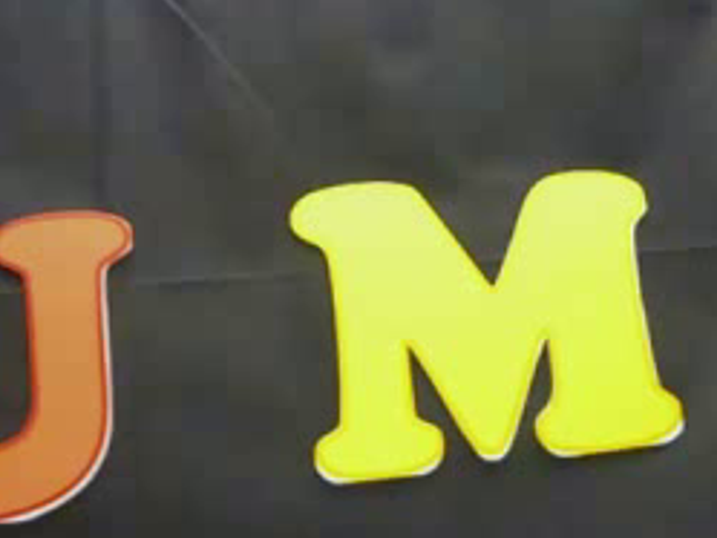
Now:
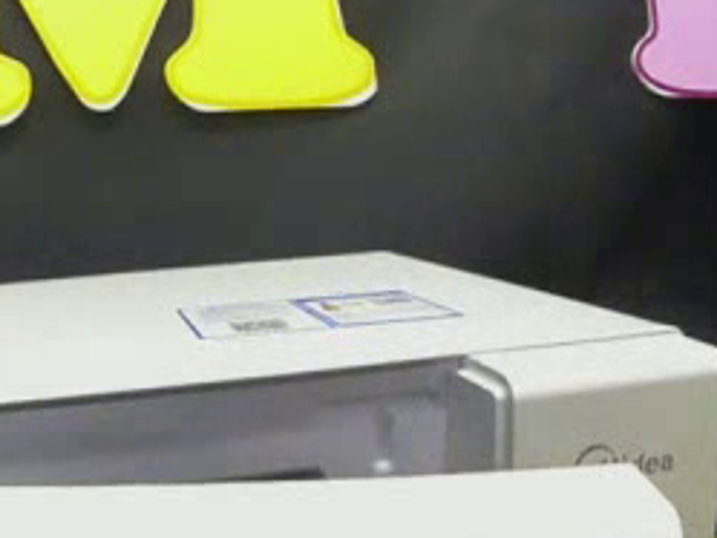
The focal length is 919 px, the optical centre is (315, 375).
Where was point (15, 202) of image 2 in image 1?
[431, 528]
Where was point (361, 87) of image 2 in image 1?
[672, 427]
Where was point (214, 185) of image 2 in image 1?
[571, 510]
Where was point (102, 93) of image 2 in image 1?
[492, 447]
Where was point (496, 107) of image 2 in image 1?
out of view
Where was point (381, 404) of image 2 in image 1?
out of view
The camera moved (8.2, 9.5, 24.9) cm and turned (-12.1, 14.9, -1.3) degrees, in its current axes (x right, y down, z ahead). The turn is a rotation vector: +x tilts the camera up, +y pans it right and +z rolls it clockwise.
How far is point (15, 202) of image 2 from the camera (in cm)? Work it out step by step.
Same point in image 1: (431, 528)
Lens distortion: too large to triangulate
Depth by eye ≈ 53.4 cm
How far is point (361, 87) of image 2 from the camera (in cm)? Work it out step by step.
Same point in image 1: (672, 427)
Lens distortion: too large to triangulate
Depth by eye ≈ 59.2 cm
